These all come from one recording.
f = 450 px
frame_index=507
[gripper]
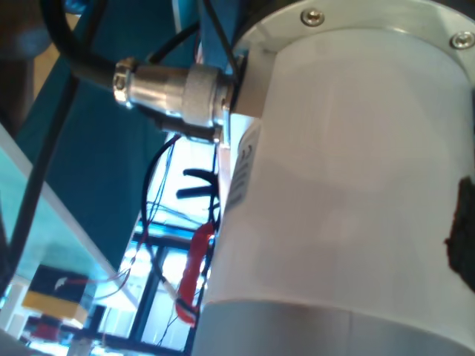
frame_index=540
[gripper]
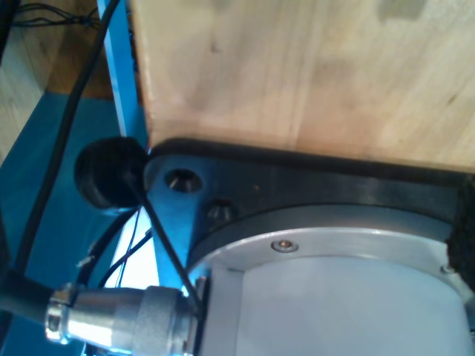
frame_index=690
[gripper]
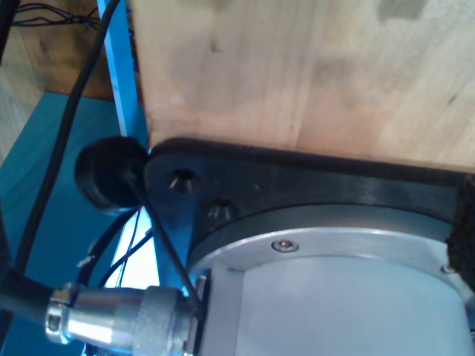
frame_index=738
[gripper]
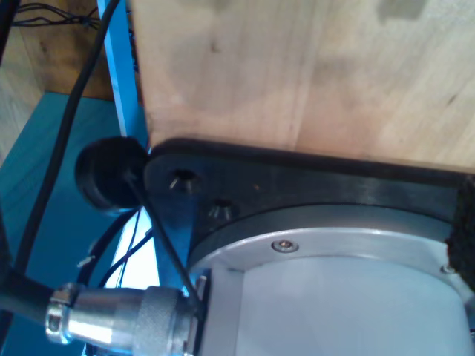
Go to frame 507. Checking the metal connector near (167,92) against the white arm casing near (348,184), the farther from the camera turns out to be the metal connector.
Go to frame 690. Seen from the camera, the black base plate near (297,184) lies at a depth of 133 millimetres.
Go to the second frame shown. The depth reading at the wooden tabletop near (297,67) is 109 millimetres.
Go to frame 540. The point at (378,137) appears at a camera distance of 124 millimetres.
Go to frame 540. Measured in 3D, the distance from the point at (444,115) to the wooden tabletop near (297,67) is 40 millimetres.
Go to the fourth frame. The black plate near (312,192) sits 136 millimetres from the camera.
